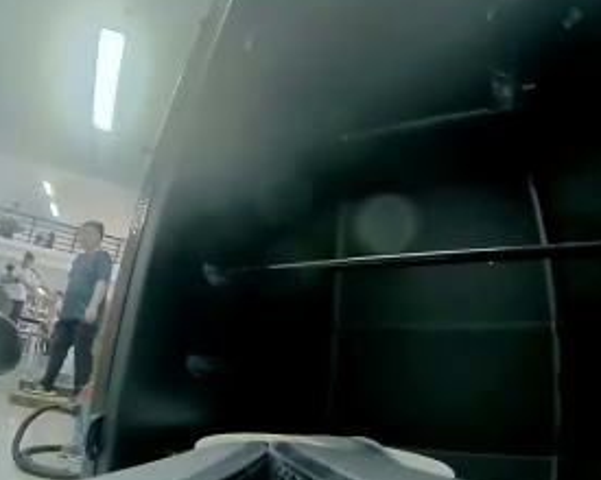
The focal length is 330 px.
Checking: how far is the spot at pixel (x=453, y=40) from my camera right now?
A. 1978 mm
B. 654 mm
C. 1137 mm
D. 376 mm
D
Report the depth value at the spot at pixel (x=195, y=88).
A. 264 mm
B. 121 mm
A
Distance of the spot at pixel (x=403, y=444) from the lens?
A. 191 mm
B. 347 mm
B
